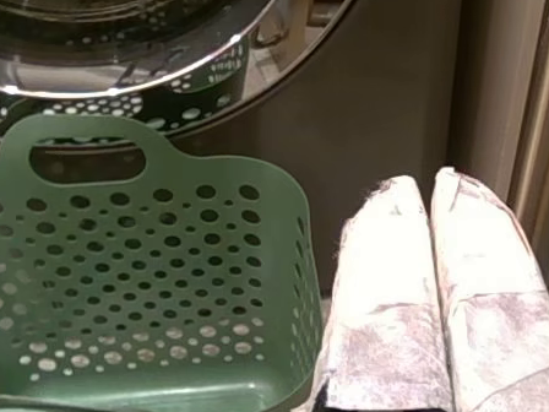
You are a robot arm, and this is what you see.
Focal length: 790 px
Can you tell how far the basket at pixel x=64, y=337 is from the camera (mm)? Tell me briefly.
Relative to the camera, the basket at pixel x=64, y=337 sits at a depth of 858 millimetres.
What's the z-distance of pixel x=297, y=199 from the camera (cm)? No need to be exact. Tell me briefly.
From where the picture was taken, pixel x=297, y=199 is about 70 centimetres away.
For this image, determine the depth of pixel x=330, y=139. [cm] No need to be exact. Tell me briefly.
Relative to the camera, pixel x=330, y=139 sits at a depth of 80 centimetres.
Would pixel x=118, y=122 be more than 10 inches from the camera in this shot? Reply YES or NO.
YES
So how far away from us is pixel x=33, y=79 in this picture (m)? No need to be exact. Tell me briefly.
The distance between the lens and pixel x=33, y=79 is 0.69 metres.
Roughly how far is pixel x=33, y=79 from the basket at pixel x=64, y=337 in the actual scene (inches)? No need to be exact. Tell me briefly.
Straight-line distance, pixel x=33, y=79 to the basket at pixel x=64, y=337: 12 inches.
